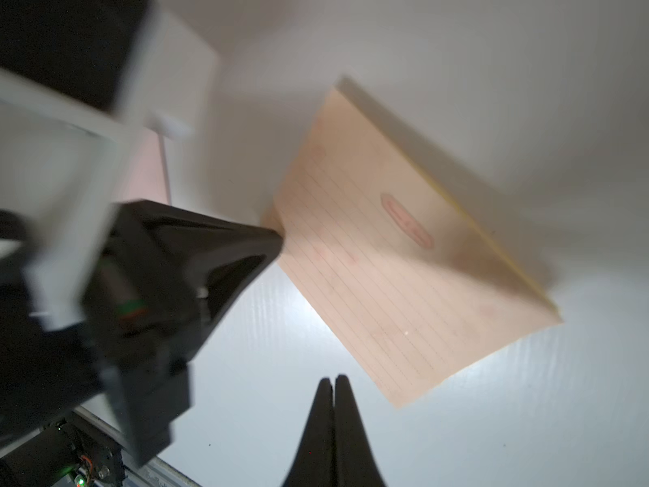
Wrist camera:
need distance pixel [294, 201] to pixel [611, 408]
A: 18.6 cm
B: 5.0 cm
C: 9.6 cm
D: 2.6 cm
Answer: A: 18.6 cm
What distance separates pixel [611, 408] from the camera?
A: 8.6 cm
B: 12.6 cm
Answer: B: 12.6 cm
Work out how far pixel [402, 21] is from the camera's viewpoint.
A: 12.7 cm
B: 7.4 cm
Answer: A: 12.7 cm
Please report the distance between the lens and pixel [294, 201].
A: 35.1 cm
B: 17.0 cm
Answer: B: 17.0 cm
